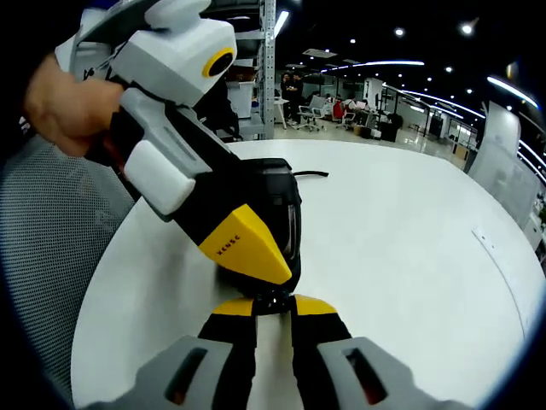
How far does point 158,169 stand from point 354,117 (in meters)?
5.070

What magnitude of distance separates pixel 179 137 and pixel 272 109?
0.894 metres

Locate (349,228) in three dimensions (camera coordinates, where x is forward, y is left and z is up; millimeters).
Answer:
(195, -83, -20)

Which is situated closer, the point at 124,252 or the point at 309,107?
the point at 124,252

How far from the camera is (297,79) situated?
13.030ft

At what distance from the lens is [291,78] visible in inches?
155.88

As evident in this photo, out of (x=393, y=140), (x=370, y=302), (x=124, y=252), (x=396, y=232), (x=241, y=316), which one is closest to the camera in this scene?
(x=241, y=316)

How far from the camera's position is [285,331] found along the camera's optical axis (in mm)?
107

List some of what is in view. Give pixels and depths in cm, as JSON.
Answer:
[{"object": "tape measure", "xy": [277, 206], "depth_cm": 10.4}]

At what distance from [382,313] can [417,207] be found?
0.209m

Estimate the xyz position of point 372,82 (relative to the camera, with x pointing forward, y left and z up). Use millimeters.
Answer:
(4021, -3010, 4048)

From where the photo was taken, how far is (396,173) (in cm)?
33.9

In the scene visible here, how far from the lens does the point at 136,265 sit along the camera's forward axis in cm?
14.1

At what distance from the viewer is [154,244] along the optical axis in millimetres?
166

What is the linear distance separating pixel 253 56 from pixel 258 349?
1.572m

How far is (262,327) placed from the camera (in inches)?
4.29

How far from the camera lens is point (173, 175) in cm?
6.2

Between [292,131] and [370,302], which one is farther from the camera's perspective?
[292,131]
